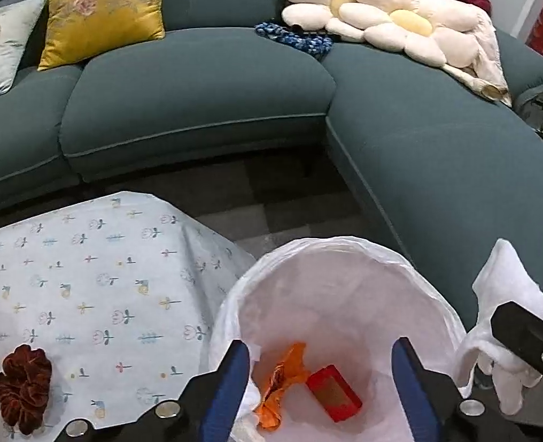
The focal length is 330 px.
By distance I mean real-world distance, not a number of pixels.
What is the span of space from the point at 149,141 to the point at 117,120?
9.5cm

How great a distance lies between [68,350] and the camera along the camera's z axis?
0.268 m

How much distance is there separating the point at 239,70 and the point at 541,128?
1.484 meters

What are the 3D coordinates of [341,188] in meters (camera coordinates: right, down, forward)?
(0.235, -0.112, 1.103)

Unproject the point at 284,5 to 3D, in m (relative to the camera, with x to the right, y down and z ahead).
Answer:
(0.018, -0.822, 1.058)

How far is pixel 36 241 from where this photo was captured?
0.349 m

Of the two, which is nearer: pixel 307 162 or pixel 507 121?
pixel 507 121

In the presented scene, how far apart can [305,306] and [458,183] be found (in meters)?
0.396

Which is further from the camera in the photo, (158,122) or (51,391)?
(158,122)

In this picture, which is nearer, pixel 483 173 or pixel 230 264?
pixel 230 264

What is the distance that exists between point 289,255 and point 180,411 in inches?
10.17

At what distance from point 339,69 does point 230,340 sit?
2.683 feet

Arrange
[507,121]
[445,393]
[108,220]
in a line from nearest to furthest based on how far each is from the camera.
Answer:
1. [445,393]
2. [108,220]
3. [507,121]

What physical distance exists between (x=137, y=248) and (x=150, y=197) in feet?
0.267

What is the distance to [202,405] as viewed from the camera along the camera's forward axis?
3.06 inches

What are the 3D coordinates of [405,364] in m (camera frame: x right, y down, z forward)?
(0.043, 0.046, 0.094)

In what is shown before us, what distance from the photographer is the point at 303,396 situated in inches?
17.74

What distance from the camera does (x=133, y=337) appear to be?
287mm

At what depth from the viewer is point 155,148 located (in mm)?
750

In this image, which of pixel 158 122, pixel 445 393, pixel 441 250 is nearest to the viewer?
pixel 445 393

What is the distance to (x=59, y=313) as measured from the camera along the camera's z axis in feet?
0.960

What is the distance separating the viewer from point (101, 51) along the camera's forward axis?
32.76 inches

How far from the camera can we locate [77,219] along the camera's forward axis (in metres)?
0.377
